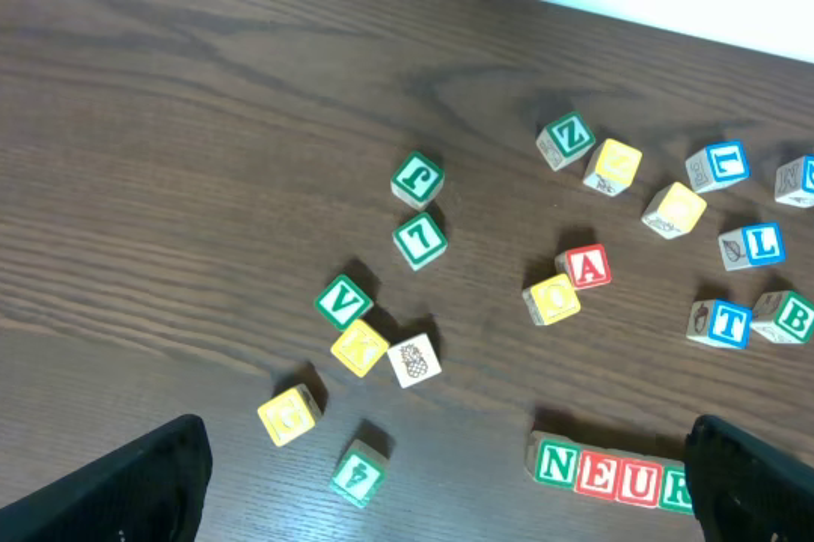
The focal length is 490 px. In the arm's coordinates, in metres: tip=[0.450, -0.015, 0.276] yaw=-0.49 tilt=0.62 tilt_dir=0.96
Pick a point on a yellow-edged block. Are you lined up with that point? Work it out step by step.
Yellow-edged block: at (290, 413)
Where the gripper would land if it went straight down: (410, 375)
Error right in the image ≈ -0.082 m
Error up in the image ≈ -0.027 m
Image right, in the arm's axes = (cos(yaw), sin(yaw)) = (cos(-0.49), sin(-0.49)) = (0.882, -0.471)
Image up, in the arm's axes = (-sin(yaw), cos(yaw)) = (0.471, 0.882)
Move = error right · image right + error up · image up = -0.082 · (0.882, -0.471) + (-0.027) · (0.471, 0.882) = (-0.085, 0.015) m
Target = tip + move = (0.450, -0.015) + (-0.085, 0.015) = (0.365, 0.000) m
Length of the move = √((-0.085)² + 0.015²) = 0.086 m
Lined up (within 0.02 m)? 0.086 ≥ 0.02, so no
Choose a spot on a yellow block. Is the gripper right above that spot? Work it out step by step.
Yellow block: at (359, 347)
Where the gripper would land if it went straight down: (410, 375)
Error right in the image ≈ -0.036 m
Error up in the image ≈ 0.019 m
Image right, in the arm's axes = (cos(yaw), sin(yaw)) = (cos(-0.49), sin(-0.49)) = (0.882, -0.471)
Image up, in the arm's axes = (-sin(yaw), cos(yaw)) = (0.471, 0.882)
Move = error right · image right + error up · image up = -0.036 · (0.882, -0.471) + 0.019 · (0.471, 0.882) = (-0.023, 0.034) m
Target = tip + move = (0.450, -0.015) + (-0.023, 0.034) = (0.427, 0.019) m
Length of the move = √((-0.023)² + 0.034²) = 0.041 m
Lined up (within 0.02 m)? 0.041 ≥ 0.02, so no
